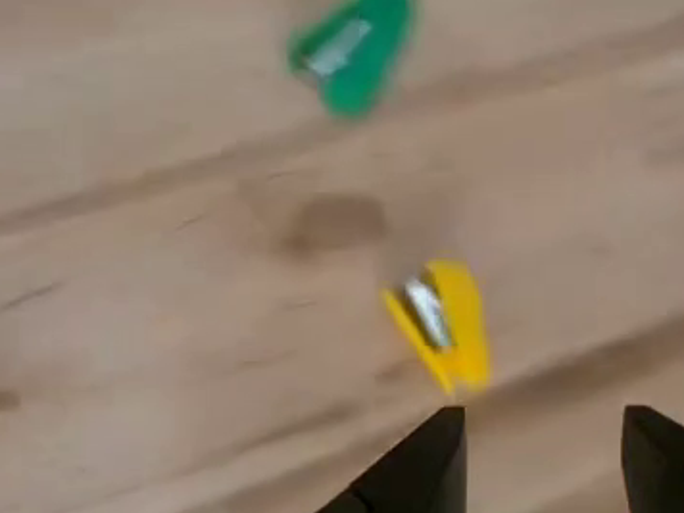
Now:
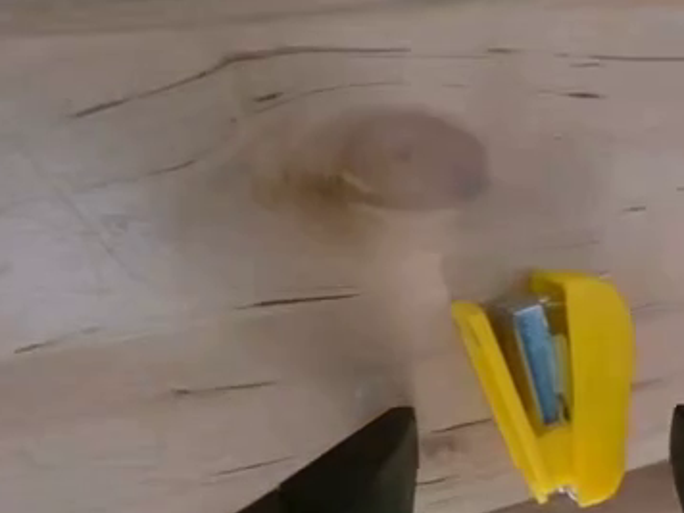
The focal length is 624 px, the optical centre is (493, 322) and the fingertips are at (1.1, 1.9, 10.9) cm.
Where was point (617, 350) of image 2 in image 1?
[472, 301]
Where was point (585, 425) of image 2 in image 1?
[464, 347]
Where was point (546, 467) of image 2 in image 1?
[447, 372]
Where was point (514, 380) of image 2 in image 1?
[417, 327]
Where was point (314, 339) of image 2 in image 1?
[305, 324]
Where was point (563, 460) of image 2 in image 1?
[456, 367]
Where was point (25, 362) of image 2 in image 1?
[152, 359]
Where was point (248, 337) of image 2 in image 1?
[269, 329]
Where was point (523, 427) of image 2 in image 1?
[427, 351]
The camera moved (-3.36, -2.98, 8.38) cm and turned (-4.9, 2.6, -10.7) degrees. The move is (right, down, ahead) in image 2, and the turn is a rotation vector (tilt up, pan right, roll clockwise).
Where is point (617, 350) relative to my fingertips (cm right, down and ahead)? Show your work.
In image 1: (472, 301)
Lens distortion: small
Without the rotation = (472, 301) rotated by (4.9, -2.6, 10.7) degrees = (453, 241)
Parallax in x = 453 - 617 = -164 px
Pixels from centre = 453 - 493 = -40 px
Depth = (focal length * move right - pixels from centre * move ahead) / parallax = (624 * (-3.36) - (-40) * 8.38) / (-164) = (-2096.64 - (-335.2)) / (-164) = -1761.44 / (-164) = 10.7 cm
Right of the camera = (x - centre x) * depth / focal length = (617 - 493) * 10.7 / 624 = 2.1 cm
Down from the camera = (y - centre y) * depth / focal length = (350 - 322) * 10.7 / 624 = 0.5 cm
Offset = (right, down, depth) - fingertips = (2.1, 0.5, 10.7) - (1.1, 1.9, 10.9) = (1.0, -1.4, -0.2) cm
Would the fingertips close on that exact spot? maybe
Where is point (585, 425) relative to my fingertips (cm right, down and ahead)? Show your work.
In image 1: (464, 347)
Lens distortion: small
Without the rotation = (464, 347) rotated by (4.9, -2.6, 10.7) degrees = (436, 285)
Parallax in x = 436 - 585 = -149 px
Pixels from centre = 436 - 493 = -57 px
Depth = (focal length * move right - pixels from centre * move ahead) / parallax = (624 * (-3.36) - (-57) * 8.38) / (-149) = (-2096.64 - (-477.66)) / (-149) = -1618.98 / (-149) = 10.9 cm
Right of the camera = (x - centre x) * depth / focal length = (585 - 493) * 10.9 / 624 = 1.6 cm
Down from the camera = (y - centre y) * depth / focal length = (425 - 322) * 10.9 / 624 = 1.8 cm
Offset = (right, down, depth) - fingertips = (1.6, 1.8, 10.9) - (1.1, 1.9, 10.9) = (0.5, -0.1, 0.0) cm
Would the fingertips close on that exact spot? yes
